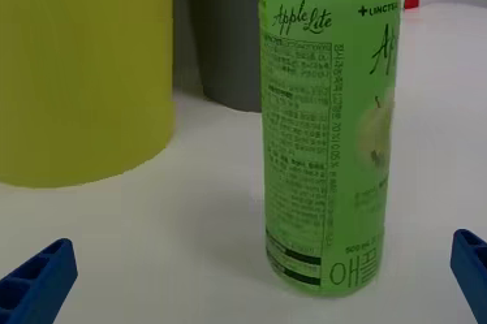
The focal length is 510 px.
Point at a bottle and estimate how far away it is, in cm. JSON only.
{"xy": [328, 16], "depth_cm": 20.3}
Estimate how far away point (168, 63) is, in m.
0.407
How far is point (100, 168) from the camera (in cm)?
37.1
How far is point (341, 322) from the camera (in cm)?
24.5
